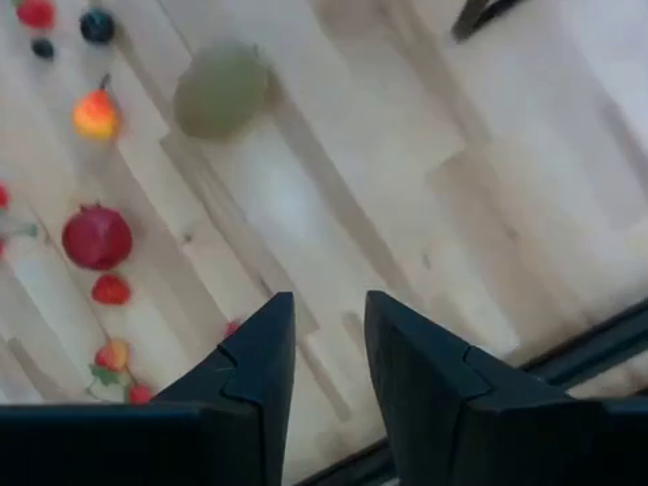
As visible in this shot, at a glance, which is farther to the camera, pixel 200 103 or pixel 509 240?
pixel 509 240

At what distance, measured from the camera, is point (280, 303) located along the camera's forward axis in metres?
0.098

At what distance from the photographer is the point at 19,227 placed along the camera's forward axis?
0.337 m

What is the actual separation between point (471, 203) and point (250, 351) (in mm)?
268

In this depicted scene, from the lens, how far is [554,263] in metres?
0.311

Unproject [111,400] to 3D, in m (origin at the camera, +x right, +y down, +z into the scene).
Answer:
(-0.175, 0.130, 0.350)

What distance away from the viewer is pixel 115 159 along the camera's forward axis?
325 mm

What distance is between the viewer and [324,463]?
1.115ft

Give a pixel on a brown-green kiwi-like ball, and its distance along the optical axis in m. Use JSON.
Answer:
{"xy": [222, 89], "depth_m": 0.269}

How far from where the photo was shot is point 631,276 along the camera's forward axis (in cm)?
30.9

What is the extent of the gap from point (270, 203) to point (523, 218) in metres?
0.176

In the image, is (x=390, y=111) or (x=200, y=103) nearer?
(x=200, y=103)

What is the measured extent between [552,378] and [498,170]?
0.146 meters

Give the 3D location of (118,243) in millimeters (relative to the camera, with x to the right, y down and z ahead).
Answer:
(-145, 0, 300)

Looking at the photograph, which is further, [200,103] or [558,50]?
[558,50]

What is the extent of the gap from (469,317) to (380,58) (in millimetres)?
192

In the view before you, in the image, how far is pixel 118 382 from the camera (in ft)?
1.102

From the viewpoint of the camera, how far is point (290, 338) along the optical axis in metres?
0.086
